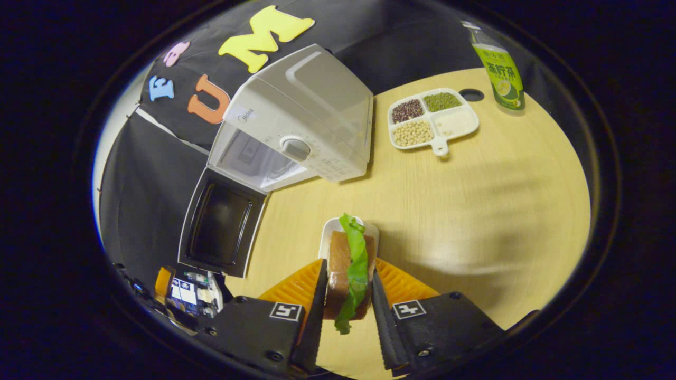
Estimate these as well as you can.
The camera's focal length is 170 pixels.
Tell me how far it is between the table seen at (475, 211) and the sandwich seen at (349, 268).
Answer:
It's about 18 cm.
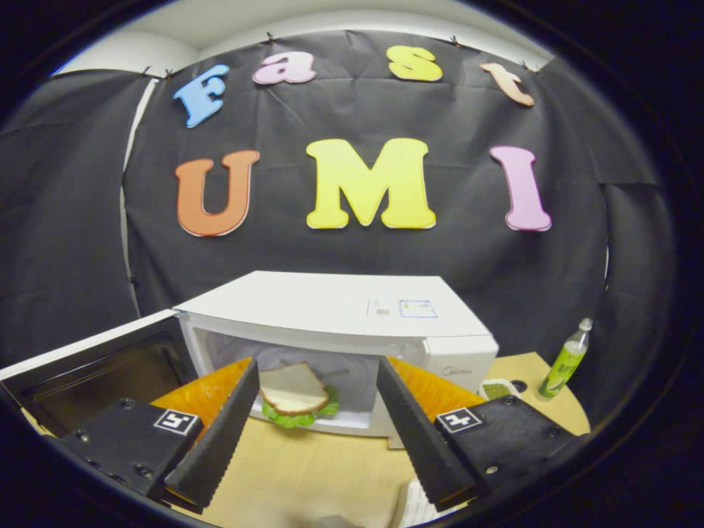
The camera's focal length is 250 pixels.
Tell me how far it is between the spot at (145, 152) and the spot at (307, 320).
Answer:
It's about 107 cm.
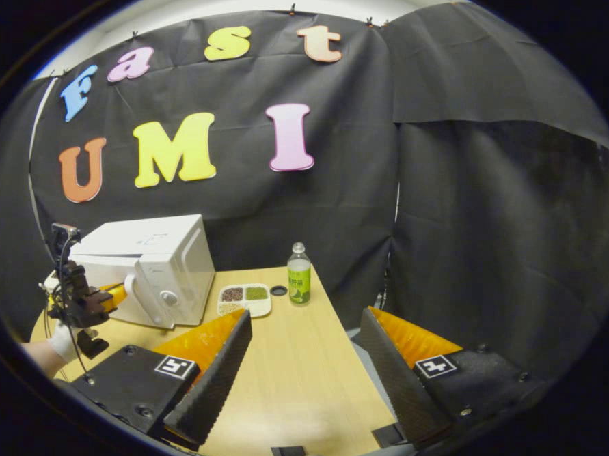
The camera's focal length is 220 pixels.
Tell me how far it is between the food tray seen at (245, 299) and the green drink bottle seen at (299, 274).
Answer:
It's about 21 cm.
